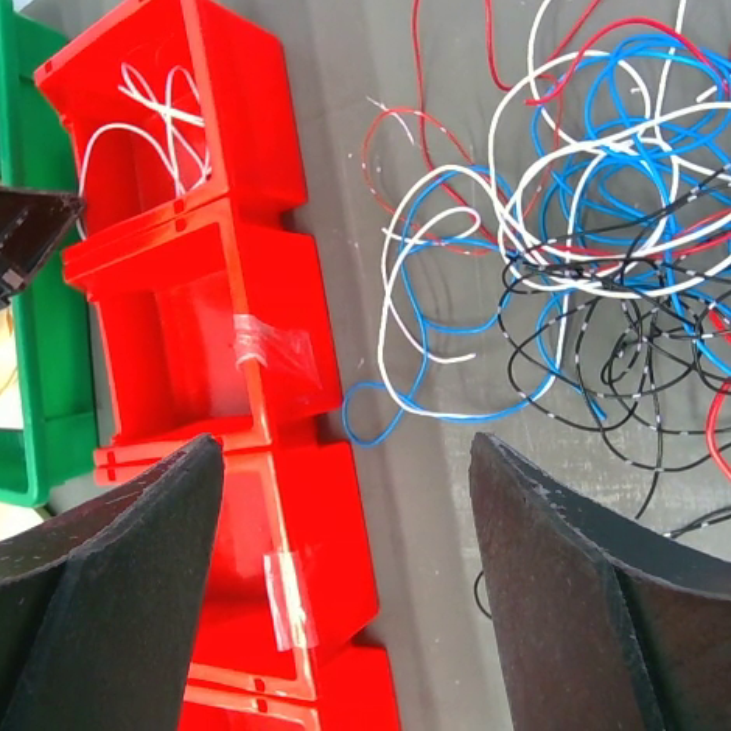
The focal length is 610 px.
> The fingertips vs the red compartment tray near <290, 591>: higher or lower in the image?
higher
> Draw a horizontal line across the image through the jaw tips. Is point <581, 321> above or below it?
above
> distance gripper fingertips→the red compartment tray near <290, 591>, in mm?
163 mm
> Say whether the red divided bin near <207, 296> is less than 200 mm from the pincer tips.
no
